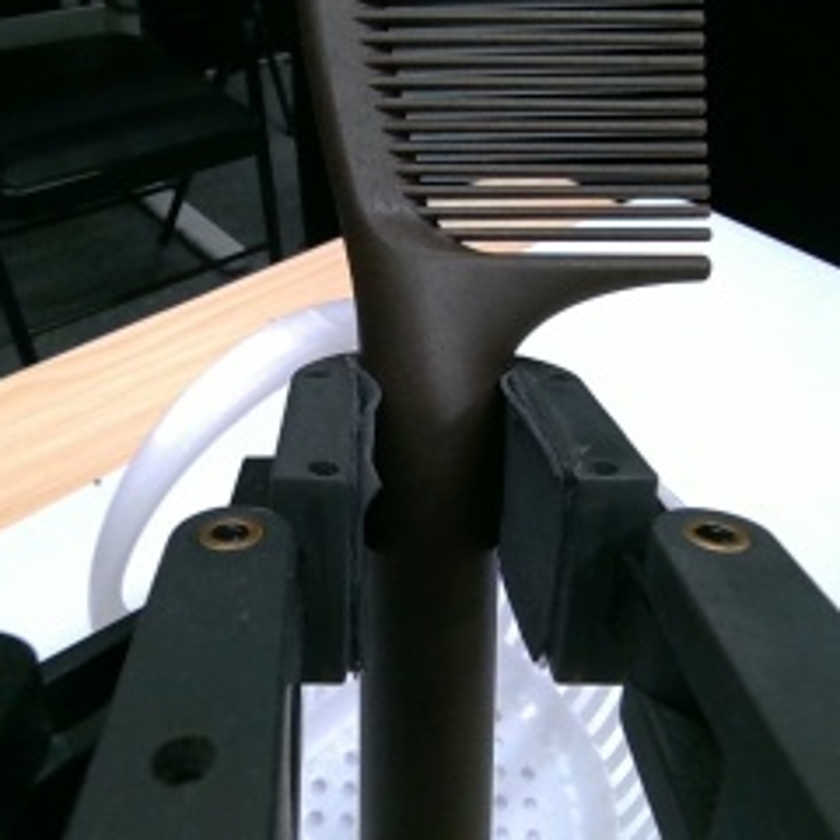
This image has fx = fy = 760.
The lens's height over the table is 217 mm.
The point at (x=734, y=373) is 0 mm above the table.
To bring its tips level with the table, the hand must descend 140 mm.
